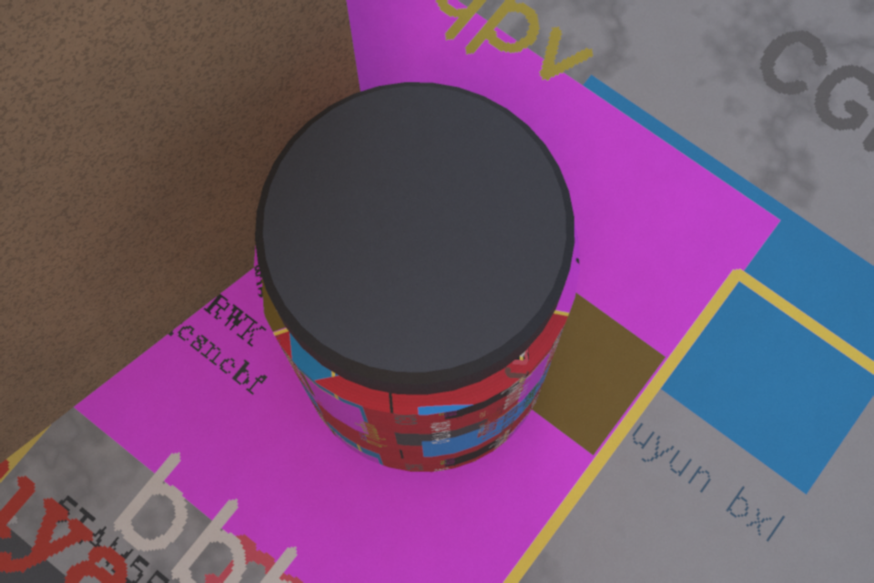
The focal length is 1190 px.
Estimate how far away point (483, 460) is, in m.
0.35
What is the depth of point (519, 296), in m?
0.24
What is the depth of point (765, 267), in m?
0.36
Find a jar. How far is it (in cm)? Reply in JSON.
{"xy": [417, 271], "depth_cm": 24.4}
